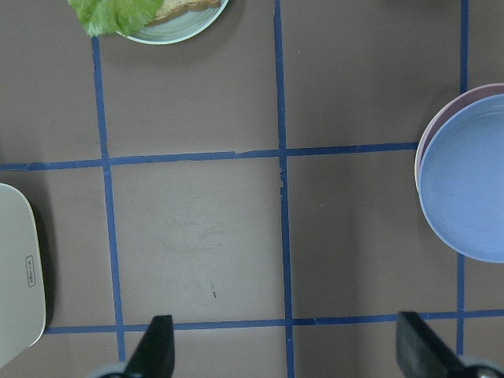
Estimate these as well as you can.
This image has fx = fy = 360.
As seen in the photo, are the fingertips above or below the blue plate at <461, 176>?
The fingertips appear below the blue plate at <461, 176> in the photo.
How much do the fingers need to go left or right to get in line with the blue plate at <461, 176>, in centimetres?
It comes to 26.3 centimetres right.
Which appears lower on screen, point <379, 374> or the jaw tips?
Point <379, 374> is lower in the photo.
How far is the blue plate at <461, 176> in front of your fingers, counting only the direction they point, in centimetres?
Close to 32.9 centimetres.
